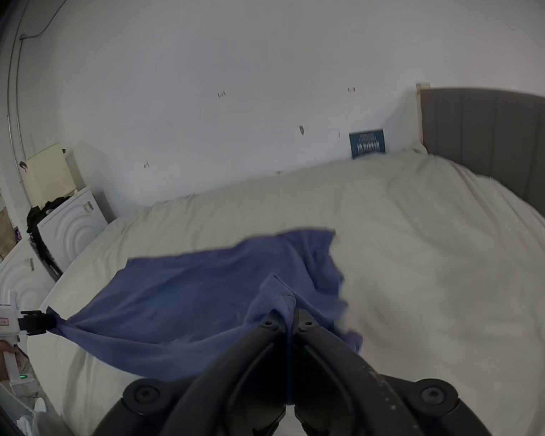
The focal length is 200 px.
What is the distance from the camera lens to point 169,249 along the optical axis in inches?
22.92

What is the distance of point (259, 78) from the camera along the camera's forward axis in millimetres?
817

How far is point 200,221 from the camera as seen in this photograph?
69.5 cm

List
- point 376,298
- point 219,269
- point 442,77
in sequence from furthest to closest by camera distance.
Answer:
1. point 442,77
2. point 219,269
3. point 376,298

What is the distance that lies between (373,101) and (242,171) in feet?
2.50

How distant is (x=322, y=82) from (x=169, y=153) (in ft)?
2.98

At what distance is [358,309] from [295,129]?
34.20 inches

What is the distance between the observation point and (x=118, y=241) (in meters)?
0.81

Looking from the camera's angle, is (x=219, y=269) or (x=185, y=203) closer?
(x=219, y=269)

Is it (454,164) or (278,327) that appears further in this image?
(454,164)

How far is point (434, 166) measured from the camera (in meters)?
0.53

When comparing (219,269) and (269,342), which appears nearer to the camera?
(269,342)

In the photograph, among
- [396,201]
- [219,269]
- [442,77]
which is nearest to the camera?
[219,269]

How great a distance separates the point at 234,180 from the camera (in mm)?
1100

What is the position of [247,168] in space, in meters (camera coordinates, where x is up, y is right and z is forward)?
(0.261, -0.133, 1.054)

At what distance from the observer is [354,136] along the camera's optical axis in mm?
882

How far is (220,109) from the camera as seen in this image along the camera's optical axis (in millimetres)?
913

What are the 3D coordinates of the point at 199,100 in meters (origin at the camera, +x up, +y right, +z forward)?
(0.603, -0.389, 0.902)

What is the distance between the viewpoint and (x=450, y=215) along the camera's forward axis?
1.056 feet

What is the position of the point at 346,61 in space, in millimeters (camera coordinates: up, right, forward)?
(725, 319, 706)

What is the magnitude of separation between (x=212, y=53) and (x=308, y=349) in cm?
116.0

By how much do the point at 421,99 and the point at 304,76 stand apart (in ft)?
1.80

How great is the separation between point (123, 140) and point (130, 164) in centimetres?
16.9
